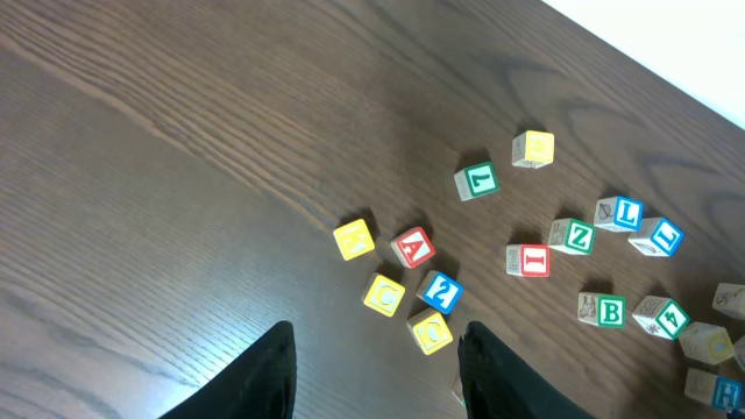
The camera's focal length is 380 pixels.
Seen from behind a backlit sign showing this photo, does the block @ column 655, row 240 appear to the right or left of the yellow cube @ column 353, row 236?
left
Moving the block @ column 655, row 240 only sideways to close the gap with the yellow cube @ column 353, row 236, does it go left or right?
left
